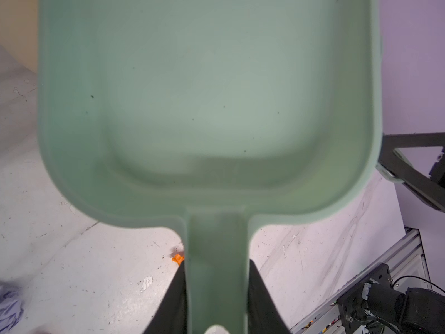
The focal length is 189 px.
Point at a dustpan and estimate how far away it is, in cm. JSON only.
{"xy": [207, 101], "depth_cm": 9.3}
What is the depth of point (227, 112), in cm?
9.4
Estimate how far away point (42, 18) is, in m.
0.071
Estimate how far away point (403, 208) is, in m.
0.592
